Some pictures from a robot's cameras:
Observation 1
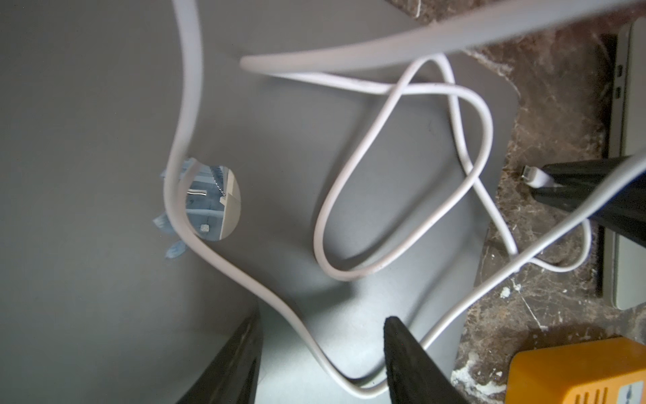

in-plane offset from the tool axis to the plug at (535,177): 0.15m right, 0.03m up
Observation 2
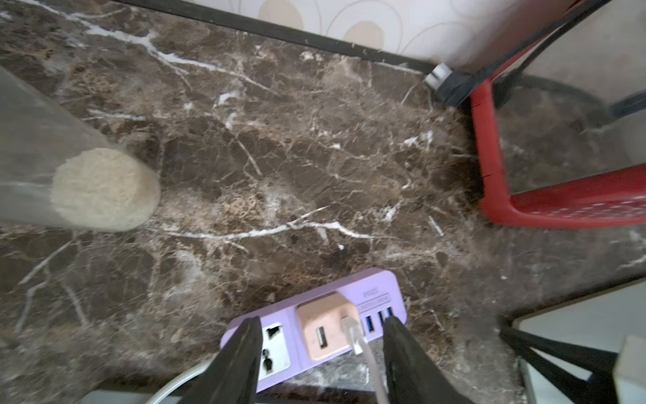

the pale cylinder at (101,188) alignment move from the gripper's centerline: 0.14m left, 0.03m up
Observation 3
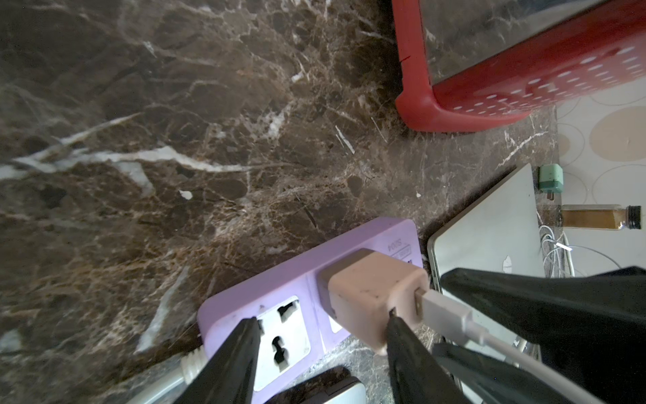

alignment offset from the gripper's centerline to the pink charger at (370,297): 0.02m right, 0.01m up
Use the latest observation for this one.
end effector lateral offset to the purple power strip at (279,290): 0.02m left
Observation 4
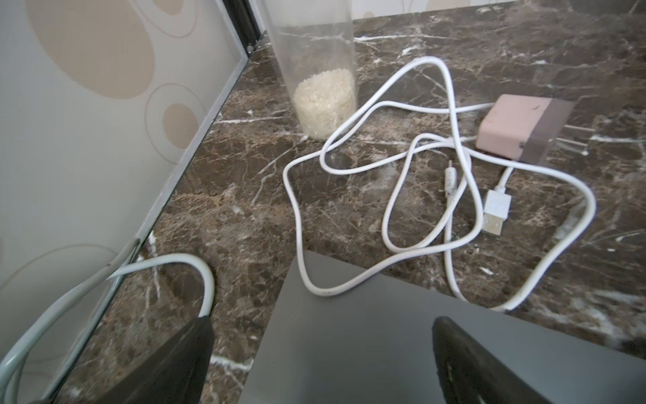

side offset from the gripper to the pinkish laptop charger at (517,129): 0.14m right
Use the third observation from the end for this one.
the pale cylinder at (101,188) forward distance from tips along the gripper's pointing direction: 0.07m
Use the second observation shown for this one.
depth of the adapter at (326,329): 0.15m
